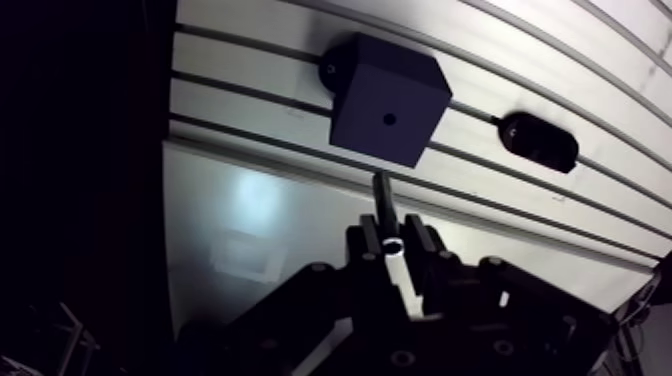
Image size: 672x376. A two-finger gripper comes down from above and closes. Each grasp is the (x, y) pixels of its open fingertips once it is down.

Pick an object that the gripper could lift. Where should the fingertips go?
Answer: [[532, 164], [552, 115]]

